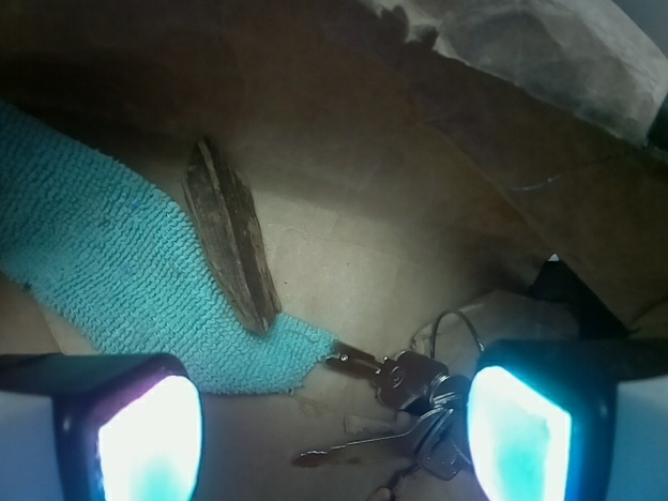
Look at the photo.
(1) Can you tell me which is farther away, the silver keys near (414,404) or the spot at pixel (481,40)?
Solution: silver keys near (414,404)
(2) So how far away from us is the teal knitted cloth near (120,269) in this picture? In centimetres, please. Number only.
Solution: 10.7
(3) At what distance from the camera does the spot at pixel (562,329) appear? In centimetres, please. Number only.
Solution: 15.0
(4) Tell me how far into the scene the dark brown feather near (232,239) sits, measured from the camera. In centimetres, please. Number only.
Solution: 11.7
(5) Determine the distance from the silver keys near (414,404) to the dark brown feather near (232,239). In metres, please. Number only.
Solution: 0.094
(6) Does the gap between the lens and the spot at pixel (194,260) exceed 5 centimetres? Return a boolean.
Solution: true
